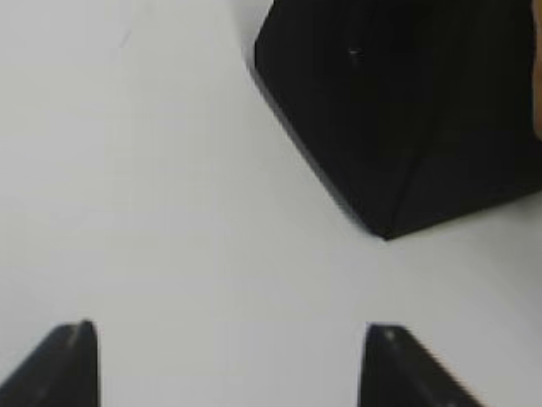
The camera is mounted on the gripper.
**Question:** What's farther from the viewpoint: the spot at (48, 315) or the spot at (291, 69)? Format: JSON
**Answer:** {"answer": "spot at (291, 69)"}

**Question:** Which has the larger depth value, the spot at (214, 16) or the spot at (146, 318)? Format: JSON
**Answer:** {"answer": "spot at (214, 16)"}

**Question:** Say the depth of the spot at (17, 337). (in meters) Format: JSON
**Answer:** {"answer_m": 0.347}

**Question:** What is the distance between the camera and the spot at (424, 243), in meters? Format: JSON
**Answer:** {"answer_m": 0.426}

